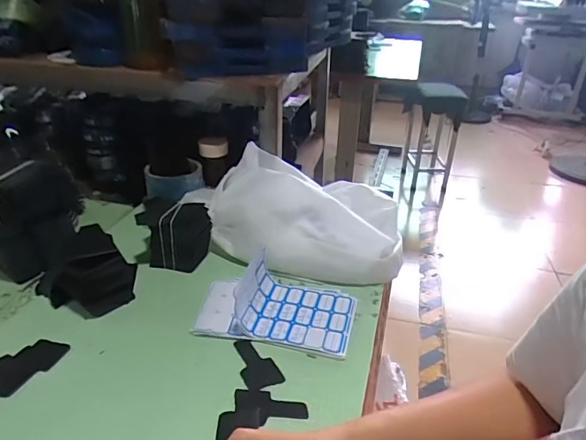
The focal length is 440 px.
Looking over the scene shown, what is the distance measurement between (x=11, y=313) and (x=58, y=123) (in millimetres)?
510

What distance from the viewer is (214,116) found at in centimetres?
88.4

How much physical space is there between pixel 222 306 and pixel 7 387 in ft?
0.902

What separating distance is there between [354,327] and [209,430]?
24.0cm

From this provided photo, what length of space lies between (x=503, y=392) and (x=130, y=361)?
433mm

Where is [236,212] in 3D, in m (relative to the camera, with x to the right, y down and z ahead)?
(-0.095, -0.012, 0.737)

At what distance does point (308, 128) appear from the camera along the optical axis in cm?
136.1

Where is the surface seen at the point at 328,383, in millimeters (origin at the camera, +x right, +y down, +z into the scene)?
(44, 200, 540)

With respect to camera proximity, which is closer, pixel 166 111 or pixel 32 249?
pixel 32 249

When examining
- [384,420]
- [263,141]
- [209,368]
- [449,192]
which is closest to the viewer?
[384,420]

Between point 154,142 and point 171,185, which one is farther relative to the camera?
point 154,142

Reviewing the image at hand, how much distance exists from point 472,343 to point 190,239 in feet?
4.188

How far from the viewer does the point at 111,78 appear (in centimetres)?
79.2

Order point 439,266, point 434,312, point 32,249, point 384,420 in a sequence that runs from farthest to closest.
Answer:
point 439,266 > point 434,312 > point 32,249 > point 384,420

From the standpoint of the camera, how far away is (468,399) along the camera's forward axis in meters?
0.373

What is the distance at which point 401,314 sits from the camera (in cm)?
170.6

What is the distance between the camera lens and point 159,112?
894mm

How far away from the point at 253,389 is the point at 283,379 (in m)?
0.038

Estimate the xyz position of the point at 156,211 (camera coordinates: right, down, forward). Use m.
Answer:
(-0.224, -0.014, 0.723)

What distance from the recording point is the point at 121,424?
19.31 inches

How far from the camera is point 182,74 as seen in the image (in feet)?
2.566

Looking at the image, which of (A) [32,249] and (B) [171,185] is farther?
(B) [171,185]

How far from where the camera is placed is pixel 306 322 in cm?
62.1
